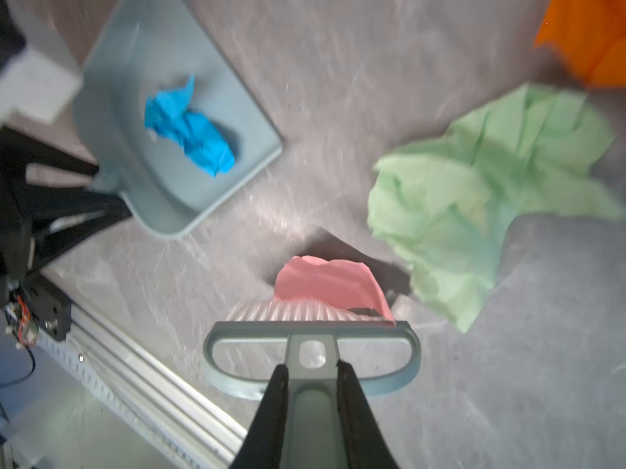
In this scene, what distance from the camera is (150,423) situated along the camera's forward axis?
12.70 inches

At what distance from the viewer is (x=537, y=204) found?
122 millimetres

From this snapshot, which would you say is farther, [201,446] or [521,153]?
[201,446]

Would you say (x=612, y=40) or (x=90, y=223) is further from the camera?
(x=90, y=223)

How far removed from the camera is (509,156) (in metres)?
0.11

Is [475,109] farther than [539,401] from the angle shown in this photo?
No

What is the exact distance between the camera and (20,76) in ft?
0.32

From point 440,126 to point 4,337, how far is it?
617 millimetres

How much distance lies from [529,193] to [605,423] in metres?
0.14

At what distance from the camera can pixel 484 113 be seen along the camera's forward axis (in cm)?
11.0

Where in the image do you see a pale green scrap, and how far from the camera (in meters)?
[474,202], 0.102 meters

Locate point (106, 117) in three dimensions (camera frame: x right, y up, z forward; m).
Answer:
(-0.157, 0.084, 0.198)

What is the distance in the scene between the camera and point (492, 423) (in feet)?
0.57

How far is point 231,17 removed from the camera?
0.15 m

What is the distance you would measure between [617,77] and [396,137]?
0.08m

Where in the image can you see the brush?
(398, 366)

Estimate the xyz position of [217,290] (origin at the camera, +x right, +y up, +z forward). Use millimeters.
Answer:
(-79, -43, 220)

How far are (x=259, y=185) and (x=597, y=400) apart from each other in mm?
226

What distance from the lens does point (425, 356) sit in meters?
0.17

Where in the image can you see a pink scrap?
[324, 283]
